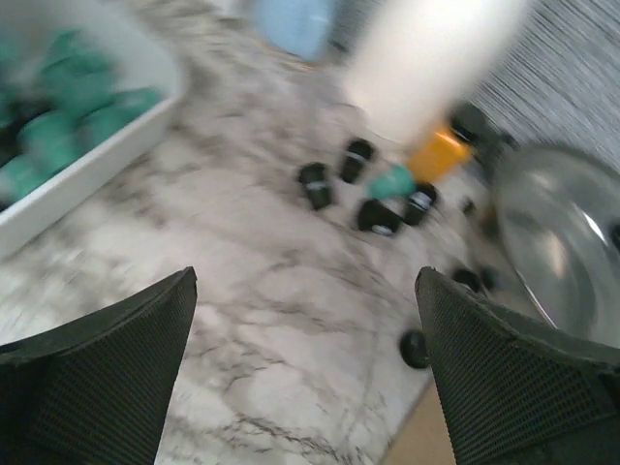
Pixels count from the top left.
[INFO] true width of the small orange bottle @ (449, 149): 1.7 inches.
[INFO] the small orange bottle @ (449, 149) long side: 3.8 inches.
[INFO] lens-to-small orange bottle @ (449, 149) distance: 14.9 inches.
